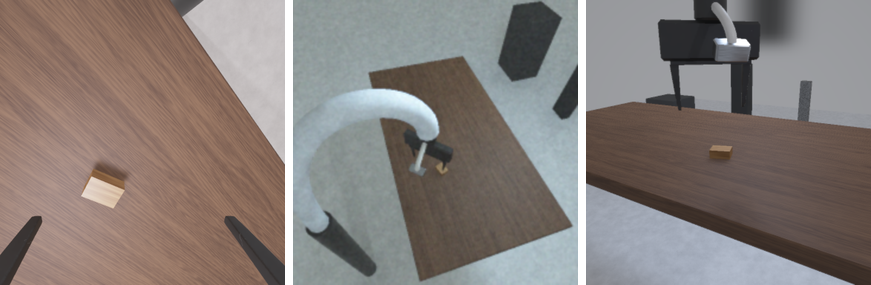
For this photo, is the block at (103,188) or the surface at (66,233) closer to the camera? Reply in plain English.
The block at (103,188) is closer to the camera.
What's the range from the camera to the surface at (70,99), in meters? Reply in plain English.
0.192 m, roughly.
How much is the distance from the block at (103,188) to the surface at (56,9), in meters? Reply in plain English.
Estimated: 0.190 m.
